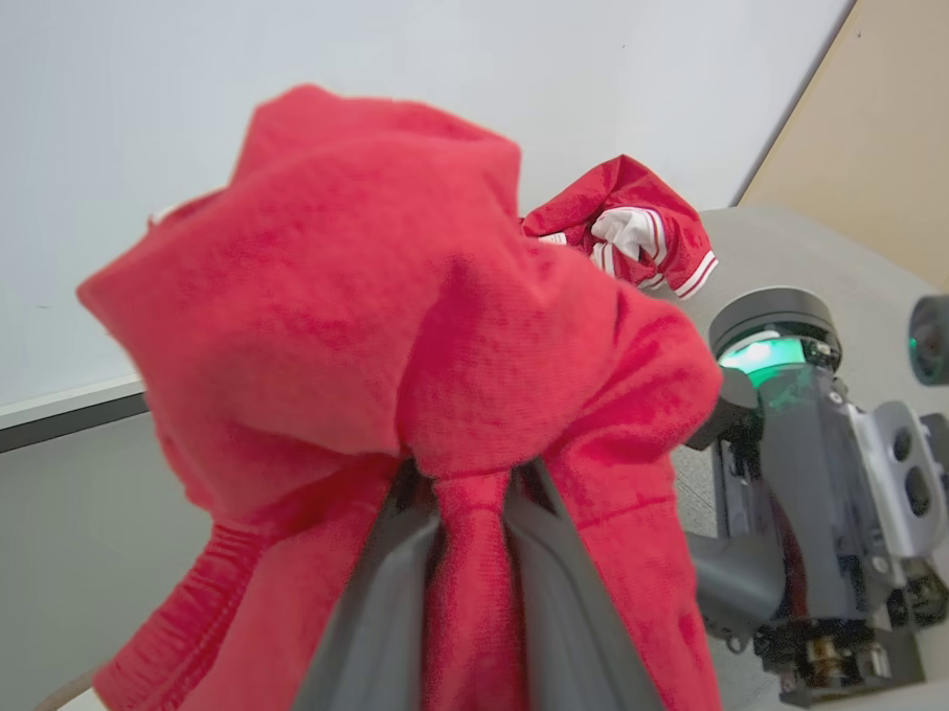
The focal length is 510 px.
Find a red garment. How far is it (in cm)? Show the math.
Location: (619, 215)
Opposite edges: (564, 189), (716, 261)
Apparent size = √((716 - 564)² + (261 - 189)²) = 168 px
Physical size ≈ 19.0 cm
Distance = focal length · physical size / apparent size = 510 · 19.0 / 168 = 57.7 cm
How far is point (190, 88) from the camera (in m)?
0.518
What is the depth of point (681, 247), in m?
0.509
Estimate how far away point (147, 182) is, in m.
0.548
